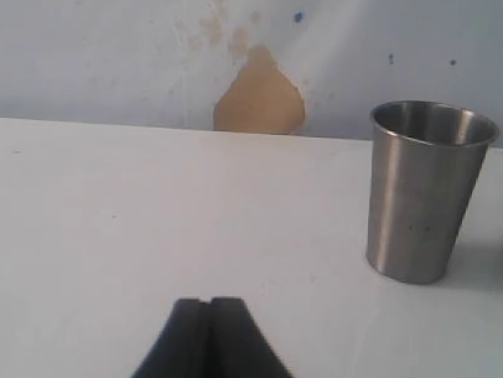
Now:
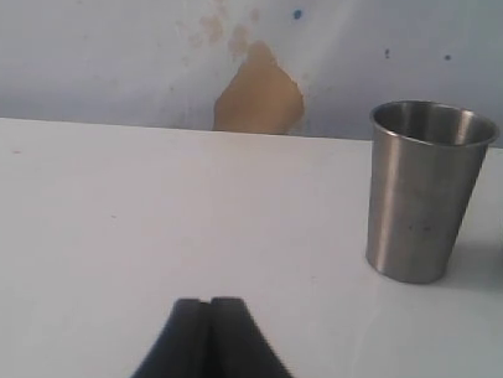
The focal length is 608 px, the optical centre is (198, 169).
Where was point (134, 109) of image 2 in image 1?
[134, 111]
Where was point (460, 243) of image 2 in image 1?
[460, 243]
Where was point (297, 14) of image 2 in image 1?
[298, 16]
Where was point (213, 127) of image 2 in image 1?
[214, 129]
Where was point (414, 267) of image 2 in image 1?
[414, 267]
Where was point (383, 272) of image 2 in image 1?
[383, 272]
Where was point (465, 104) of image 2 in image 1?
[466, 105]
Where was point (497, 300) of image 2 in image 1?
[497, 300]
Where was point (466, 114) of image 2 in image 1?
[466, 114]
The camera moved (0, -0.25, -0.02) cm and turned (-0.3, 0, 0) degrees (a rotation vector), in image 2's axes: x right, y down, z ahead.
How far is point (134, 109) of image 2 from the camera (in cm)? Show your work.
Same point in image 1: (134, 111)
Lens distortion: small
Corrected for the turn = (134, 111) rotated by (0.3, 0, 0) degrees = (134, 108)
Disparity in y = 108 - 109 = -1 px, too small to triangulate
Estimated depth ~ 82.2 cm
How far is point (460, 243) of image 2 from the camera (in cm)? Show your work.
Same point in image 1: (460, 243)
Lens distortion: small
Corrected for the turn = (460, 243) rotated by (0.3, 0, 0) degrees = (460, 240)
Disparity in y = 240 - 243 = -3 px, too small to triangulate
Estimated depth ~ 53.7 cm
